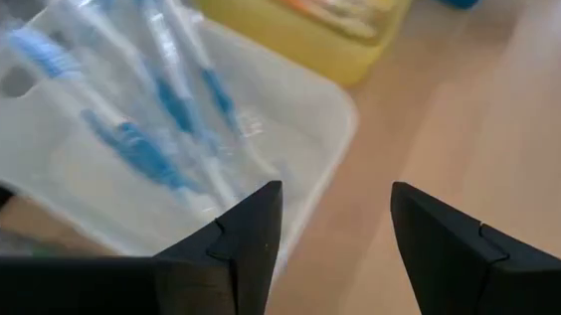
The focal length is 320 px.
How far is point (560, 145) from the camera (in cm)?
27.6
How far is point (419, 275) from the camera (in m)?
0.085
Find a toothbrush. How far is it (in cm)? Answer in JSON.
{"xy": [37, 50], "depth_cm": 15.9}
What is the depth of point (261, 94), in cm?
21.8
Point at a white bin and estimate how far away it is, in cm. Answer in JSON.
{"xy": [48, 159], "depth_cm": 22.8}
